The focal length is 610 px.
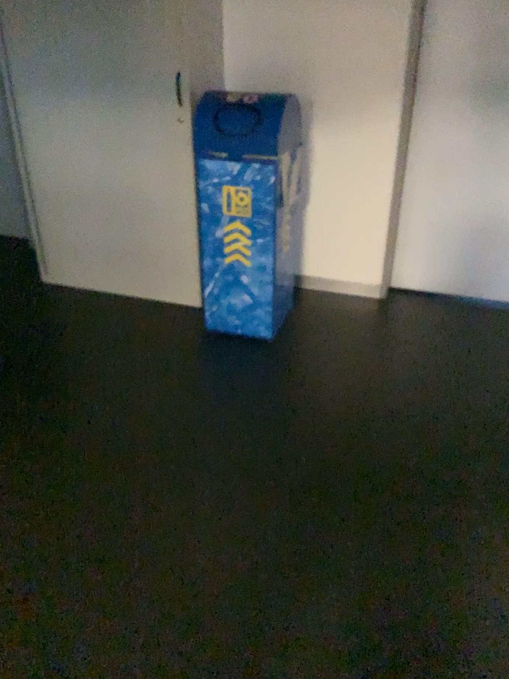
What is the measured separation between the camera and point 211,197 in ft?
8.87

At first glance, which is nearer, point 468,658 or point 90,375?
point 468,658

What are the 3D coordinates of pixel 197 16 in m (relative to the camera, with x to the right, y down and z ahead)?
(-0.24, -1.39, 2.59)

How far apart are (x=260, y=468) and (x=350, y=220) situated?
1.59 metres

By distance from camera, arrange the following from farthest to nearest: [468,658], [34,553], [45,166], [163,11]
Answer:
[45,166], [163,11], [34,553], [468,658]

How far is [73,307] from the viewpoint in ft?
10.6

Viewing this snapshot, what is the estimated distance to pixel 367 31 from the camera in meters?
2.74

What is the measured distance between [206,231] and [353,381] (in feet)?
3.18

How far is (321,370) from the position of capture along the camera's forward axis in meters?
2.71

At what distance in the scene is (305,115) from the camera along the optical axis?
9.87 ft

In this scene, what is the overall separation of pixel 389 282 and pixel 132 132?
1.60 meters

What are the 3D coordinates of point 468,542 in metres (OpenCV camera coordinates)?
(0.65, 0.62, 1.87)

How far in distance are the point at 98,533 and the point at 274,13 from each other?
7.85 ft

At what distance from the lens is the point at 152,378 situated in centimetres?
265

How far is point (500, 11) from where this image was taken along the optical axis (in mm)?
2659

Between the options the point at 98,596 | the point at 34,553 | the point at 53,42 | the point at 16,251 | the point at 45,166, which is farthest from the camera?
the point at 16,251

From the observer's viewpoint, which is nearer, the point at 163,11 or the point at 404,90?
the point at 163,11

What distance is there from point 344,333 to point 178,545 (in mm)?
1480

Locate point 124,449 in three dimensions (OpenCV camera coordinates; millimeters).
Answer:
(-477, 402, 2243)

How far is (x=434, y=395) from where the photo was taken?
8.33 feet

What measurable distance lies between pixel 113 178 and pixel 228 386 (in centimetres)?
126

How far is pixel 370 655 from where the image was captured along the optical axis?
1552mm

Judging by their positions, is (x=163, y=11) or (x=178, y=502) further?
(x=163, y=11)
